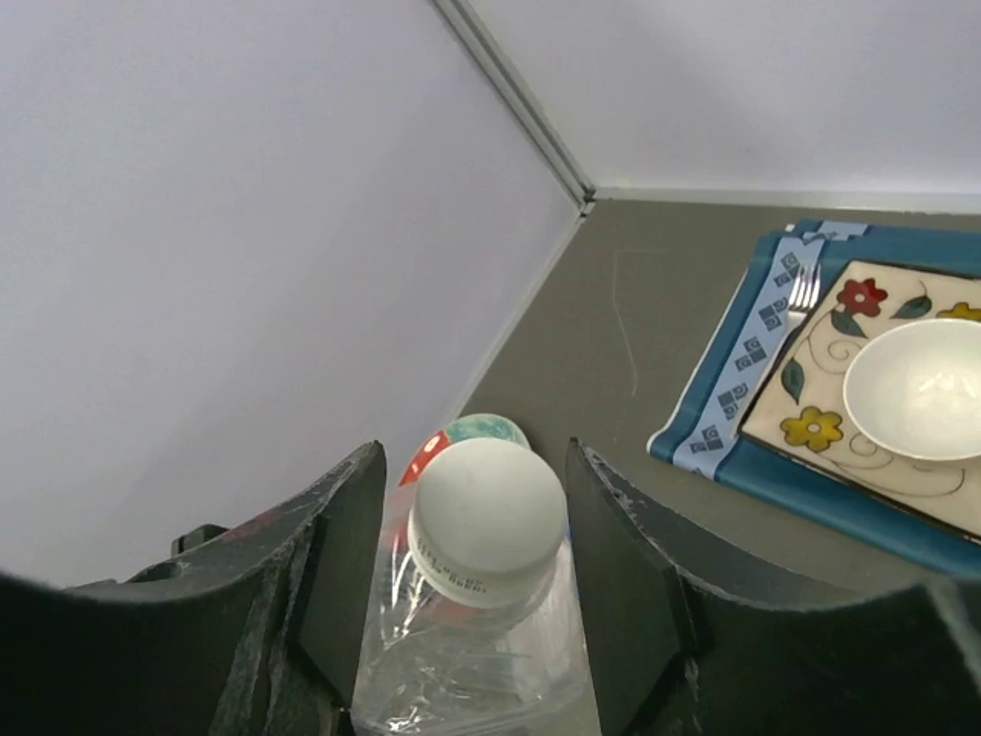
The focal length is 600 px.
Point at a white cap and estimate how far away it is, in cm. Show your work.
Location: (488, 512)
Endpoints: (469, 605), (506, 441)
Apparent size = √((506 - 469)² + (605 - 441)²) = 168 px
True size ≈ 4.3 cm
Distance from the camera = focal length · true size / apparent size = 600 · 4.3 / 168 = 15.4 cm
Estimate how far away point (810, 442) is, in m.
0.519
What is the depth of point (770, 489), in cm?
52.5
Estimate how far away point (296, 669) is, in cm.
7.8
